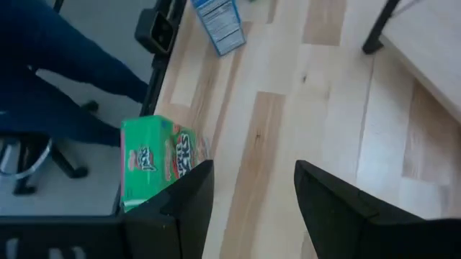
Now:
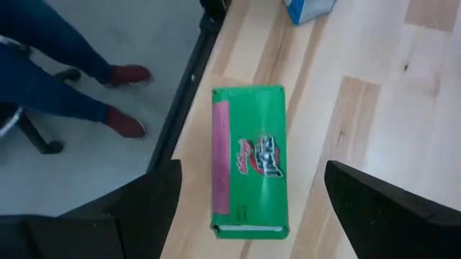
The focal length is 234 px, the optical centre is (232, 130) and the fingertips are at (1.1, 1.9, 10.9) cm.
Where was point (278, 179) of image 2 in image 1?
[152, 172]
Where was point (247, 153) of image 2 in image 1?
[133, 158]
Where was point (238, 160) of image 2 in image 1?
[128, 163]
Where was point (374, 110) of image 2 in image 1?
[281, 115]
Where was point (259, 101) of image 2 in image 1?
[144, 127]
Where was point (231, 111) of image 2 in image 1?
[128, 135]
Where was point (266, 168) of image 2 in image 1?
[143, 166]
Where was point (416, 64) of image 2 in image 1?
[312, 75]
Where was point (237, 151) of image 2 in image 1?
[128, 158]
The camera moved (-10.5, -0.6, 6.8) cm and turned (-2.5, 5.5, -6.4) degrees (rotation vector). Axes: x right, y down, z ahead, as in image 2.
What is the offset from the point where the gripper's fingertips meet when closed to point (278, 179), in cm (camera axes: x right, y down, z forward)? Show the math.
In image 1: (152, 172)
Lens distortion: small
With the camera's turn undone = (152, 172) rotated by (2.5, -5.5, 6.4) degrees = (123, 152)
Shift in x = 123 - 278 = -155 px
Pixels from centre = 123 - 232 = -109 px
Depth = (focal length · move right - pixels from centre · move ahead) / shift = (234 · (-10.5) - (-109) · 6.8) / (-155) = (-2457 - (-741.2)) / (-155) = -1715.8 / (-155) = 11.1 cm
Right of the camera = (x - centre x) · depth / focal length = (278 - 232) · 11.1 / 234 = 2.2 cm
Down from the camera = (y - centre y) · depth / focal length = (179 - 130) · 11.1 / 234 = 2.3 cm
From the fingertips = (right, down, depth) - fingertips = (2.2, 2.3, 11.1) - (1.1, 1.9, 10.9) = (1.1, 0.4, 0.2) cm
Between the fingers? yes
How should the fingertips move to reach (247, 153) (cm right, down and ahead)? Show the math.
In image 1: (133, 158)
Lens distortion: small
With the camera's turn undone = (133, 158) rotated by (2.5, -5.5, 6.4) degrees = (104, 136)
Shift in x = 104 - 247 = -143 px
Pixels from centre = 104 - 232 = -128 px
Depth = (focal length · move right - pixels from centre · move ahead) / shift = (234 · (-10.5) - (-128) · 6.8) / (-143) = (-2457 - (-870.4)) / (-143) = -1586.6 / (-143) = 11.1 cm
Right of the camera = (x - centre x) · depth / focal length = (247 - 232) · 11.1 / 234 = 0.7 cm
Down from the camera = (y - centre y) · depth / focal length = (153 - 130) · 11.1 / 234 = 1.1 cm
From the fingertips = (right, down, depth) - fingertips = (0.7, 1.1, 11.1) - (1.1, 1.9, 10.9) = (-0.4, -0.8, 0.2) cm
Between the fingers? yes
